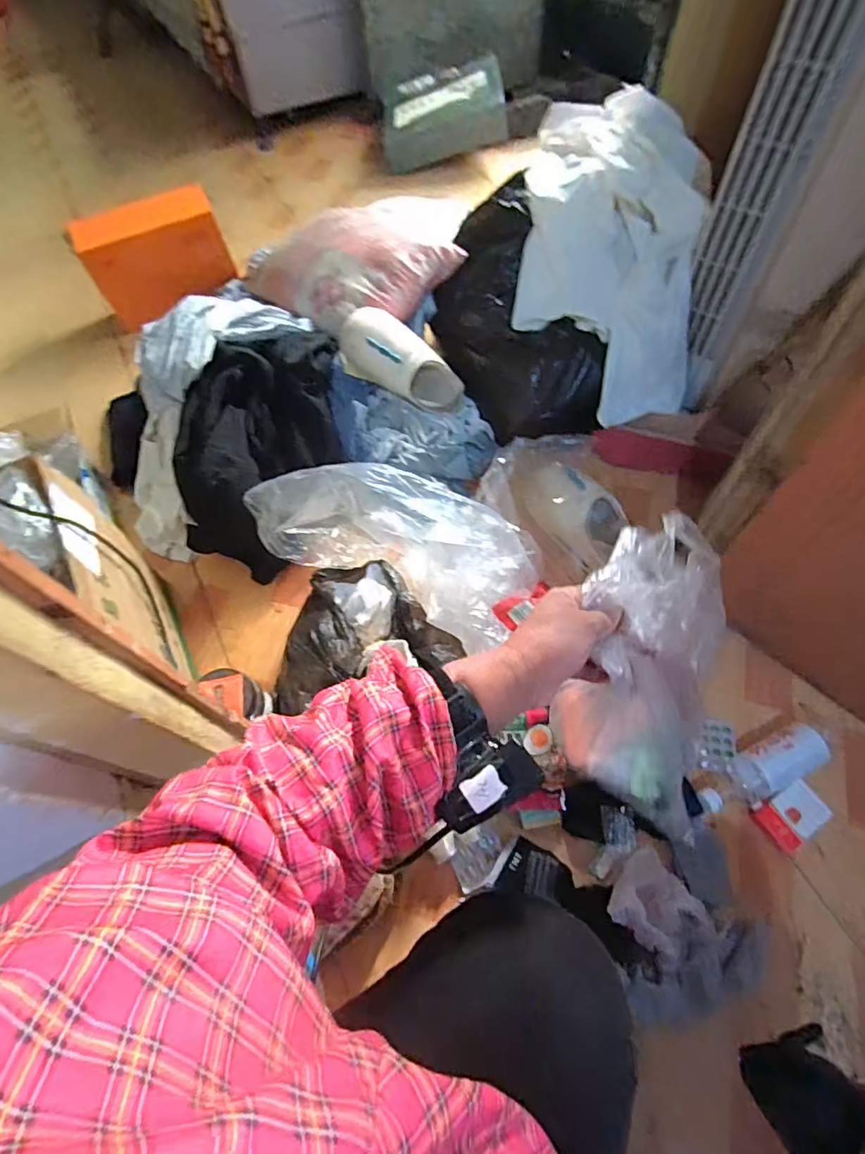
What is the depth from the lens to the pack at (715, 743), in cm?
82.2
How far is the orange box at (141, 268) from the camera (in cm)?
129.0
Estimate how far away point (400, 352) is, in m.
1.00
